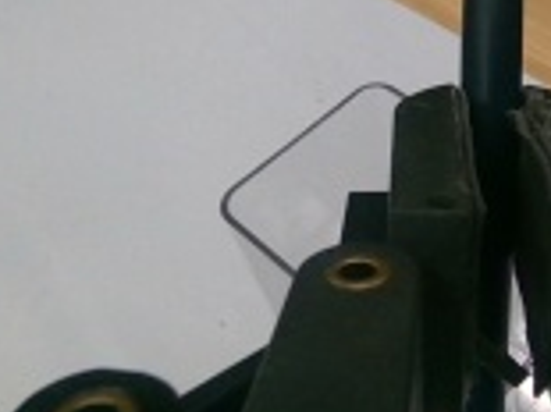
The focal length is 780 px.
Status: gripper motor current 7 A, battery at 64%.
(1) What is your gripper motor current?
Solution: 7 A
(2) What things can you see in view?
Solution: I can see dark gripper parts with ringed holes, a dark upright rod, a clear or pale item with a dark rounded edge, and a pale surface.
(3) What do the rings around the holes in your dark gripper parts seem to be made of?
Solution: Brass-coloured metal
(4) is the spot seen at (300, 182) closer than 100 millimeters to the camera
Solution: Nope.
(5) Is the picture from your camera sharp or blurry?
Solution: Somewhat blurry
